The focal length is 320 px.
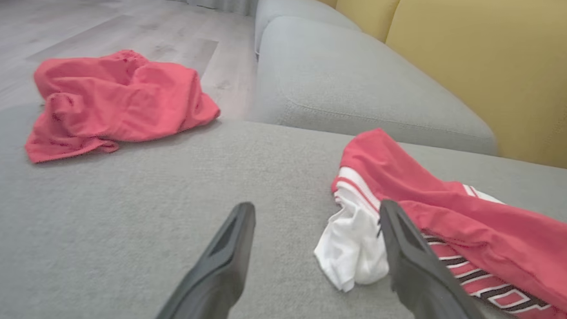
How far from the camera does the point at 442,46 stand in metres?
1.079

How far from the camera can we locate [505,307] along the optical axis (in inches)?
7.90

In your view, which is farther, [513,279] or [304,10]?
[304,10]

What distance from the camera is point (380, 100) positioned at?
0.691 metres

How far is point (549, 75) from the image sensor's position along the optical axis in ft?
2.136

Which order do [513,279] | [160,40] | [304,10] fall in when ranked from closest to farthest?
1. [513,279]
2. [304,10]
3. [160,40]

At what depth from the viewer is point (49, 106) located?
0.293 m

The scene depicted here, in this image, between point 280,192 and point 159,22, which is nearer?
point 280,192

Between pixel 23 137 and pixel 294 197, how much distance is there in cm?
27.4

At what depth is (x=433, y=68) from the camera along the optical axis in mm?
1118

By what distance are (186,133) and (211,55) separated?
1763 millimetres

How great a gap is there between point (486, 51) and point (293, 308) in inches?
38.08

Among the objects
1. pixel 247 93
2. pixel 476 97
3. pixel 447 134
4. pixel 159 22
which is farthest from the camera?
pixel 159 22

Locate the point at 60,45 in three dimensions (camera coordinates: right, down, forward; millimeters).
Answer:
(-1102, -563, 1678)

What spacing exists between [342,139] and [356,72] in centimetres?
42.0

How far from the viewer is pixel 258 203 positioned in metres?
0.275

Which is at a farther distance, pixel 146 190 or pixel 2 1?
pixel 2 1

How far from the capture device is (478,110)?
33.16 inches

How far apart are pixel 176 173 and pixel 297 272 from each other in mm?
149

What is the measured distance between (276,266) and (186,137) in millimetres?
202

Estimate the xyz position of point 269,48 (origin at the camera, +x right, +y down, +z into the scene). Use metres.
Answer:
(-0.044, -0.366, 1.077)

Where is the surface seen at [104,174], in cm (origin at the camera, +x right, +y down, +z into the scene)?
(-15.4, 1.3, 28.6)

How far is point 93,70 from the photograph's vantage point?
0.363 meters
